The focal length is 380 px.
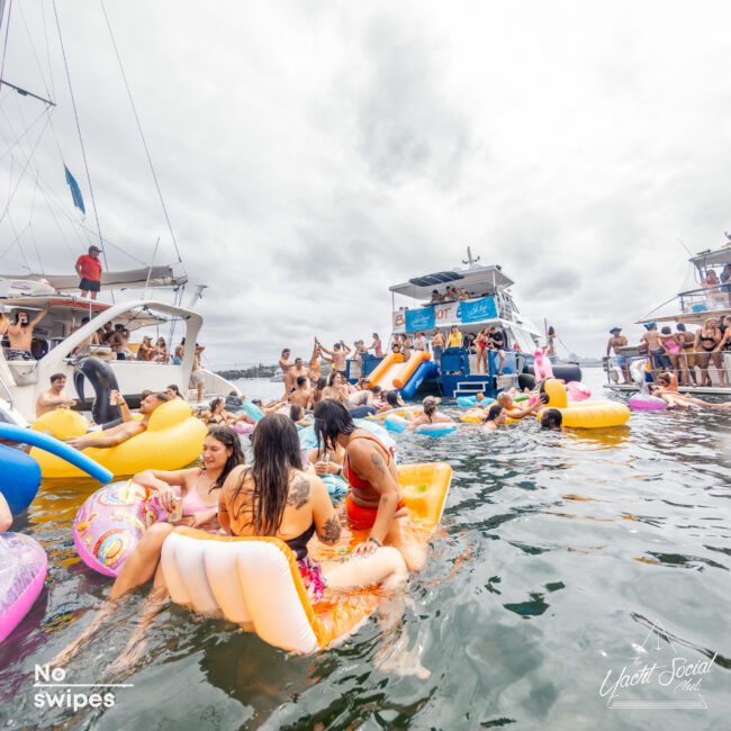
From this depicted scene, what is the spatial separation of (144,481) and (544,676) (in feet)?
10.6

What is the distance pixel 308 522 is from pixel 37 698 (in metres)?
1.36

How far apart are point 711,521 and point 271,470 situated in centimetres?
397

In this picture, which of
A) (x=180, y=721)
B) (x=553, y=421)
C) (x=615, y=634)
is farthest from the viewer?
(x=553, y=421)

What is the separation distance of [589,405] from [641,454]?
2389 millimetres

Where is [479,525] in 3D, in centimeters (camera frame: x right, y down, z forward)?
(107, 150, 352)

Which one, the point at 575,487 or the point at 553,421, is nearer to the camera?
the point at 575,487

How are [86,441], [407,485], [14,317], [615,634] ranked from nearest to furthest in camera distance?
[615,634], [407,485], [86,441], [14,317]

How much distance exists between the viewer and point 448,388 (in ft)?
48.8

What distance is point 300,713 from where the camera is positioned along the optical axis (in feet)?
5.16

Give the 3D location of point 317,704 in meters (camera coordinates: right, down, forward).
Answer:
(-0.20, 1.45, 1.62)

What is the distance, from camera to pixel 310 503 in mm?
2182

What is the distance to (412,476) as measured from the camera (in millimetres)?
4328

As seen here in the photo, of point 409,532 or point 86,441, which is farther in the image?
point 86,441

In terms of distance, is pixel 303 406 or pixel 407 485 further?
pixel 303 406

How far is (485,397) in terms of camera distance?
13727 mm

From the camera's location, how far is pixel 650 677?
1751 millimetres

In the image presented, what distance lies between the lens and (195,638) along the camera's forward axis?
6.69 feet

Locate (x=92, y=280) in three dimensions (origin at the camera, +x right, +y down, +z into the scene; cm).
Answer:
(-788, -245, 1090)

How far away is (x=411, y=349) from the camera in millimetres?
19000

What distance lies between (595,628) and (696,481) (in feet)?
11.8

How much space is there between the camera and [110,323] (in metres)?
12.6

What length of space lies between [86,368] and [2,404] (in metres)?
1.96
